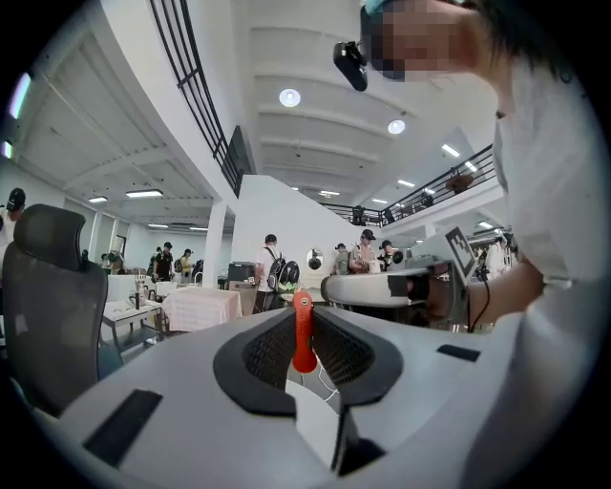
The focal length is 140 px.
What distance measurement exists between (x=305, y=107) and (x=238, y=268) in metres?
5.078

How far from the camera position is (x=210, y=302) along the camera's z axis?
1112 mm

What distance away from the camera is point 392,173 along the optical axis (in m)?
6.099

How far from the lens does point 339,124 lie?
13.844 ft

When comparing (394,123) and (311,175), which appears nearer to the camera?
(394,123)

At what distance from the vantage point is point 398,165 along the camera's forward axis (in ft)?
18.259

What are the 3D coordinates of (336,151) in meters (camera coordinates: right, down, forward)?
(1.367, -3.733, 5.421)

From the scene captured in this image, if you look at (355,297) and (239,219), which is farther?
(239,219)

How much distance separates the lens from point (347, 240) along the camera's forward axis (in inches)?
156.12

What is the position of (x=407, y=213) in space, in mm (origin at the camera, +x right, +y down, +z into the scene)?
(4035, -1030, 4872)

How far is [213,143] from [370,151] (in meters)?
5.948

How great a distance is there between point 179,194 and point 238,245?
6.357ft

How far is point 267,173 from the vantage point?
22.163ft

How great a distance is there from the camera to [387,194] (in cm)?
783.8

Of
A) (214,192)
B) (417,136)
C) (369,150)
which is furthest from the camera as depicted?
(369,150)

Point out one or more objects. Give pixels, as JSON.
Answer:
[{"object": "knife", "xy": [303, 330]}]

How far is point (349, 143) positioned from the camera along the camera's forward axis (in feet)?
16.605

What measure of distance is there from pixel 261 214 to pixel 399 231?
4.944 meters
